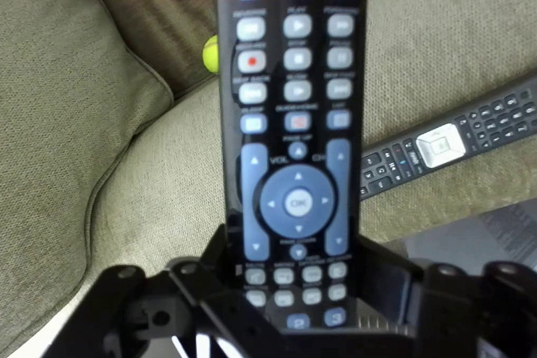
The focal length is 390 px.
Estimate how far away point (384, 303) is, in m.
0.138
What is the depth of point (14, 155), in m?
0.453
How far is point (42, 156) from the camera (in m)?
0.474
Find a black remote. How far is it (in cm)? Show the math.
Pixel: (506, 115)
Opposite edges: (446, 113), (467, 158)
Size in the image = √((467 − 446)² + (158 − 113)²) = 50 px
Real size ≈ 4.5 cm
Distance = focal length × real size ÷ size in the image = 390 × 4.5 ÷ 50 = 35.1 cm
